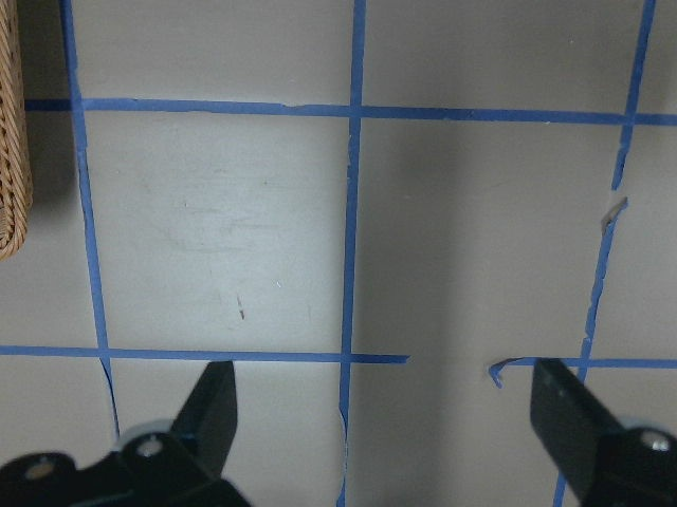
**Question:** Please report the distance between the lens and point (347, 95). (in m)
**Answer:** 0.429 metres

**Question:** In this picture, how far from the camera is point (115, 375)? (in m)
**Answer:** 0.490 metres

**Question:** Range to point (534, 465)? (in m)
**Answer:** 0.521 metres

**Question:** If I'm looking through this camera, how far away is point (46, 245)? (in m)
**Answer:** 0.459 metres

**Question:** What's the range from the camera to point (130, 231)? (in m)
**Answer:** 0.456 metres

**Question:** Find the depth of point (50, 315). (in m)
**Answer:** 0.475 metres

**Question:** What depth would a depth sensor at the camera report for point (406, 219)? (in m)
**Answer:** 0.455 metres

